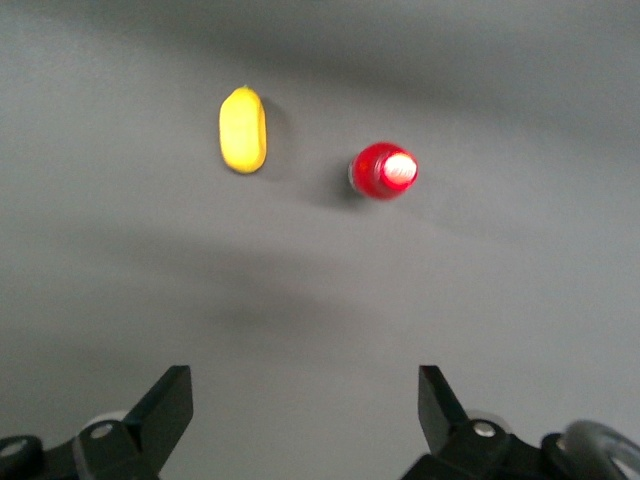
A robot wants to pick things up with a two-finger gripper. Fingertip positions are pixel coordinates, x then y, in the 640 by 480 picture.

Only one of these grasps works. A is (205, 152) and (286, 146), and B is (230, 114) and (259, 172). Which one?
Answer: A

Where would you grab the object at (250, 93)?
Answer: [[215, 132], [274, 132]]

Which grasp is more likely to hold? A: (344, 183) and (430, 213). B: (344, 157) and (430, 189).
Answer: B

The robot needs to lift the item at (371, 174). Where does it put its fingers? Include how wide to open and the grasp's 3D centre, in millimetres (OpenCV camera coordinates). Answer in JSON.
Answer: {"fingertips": [[369, 143], [401, 205]], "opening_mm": 52, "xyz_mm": [46, -49, 289]}

